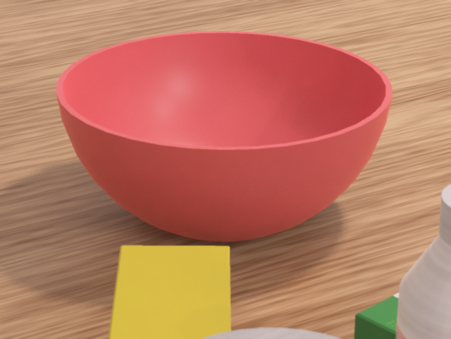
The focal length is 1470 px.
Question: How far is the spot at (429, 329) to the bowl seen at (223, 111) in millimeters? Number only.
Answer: 323

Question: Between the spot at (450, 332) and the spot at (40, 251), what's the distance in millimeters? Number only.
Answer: 272

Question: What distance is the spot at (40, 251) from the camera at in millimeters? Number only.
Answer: 685

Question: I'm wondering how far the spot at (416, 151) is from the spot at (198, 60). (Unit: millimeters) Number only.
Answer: 129

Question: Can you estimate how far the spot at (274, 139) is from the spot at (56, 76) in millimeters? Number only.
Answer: 191

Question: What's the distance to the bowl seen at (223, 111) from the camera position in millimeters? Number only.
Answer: 774

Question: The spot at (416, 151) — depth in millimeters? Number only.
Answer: 797

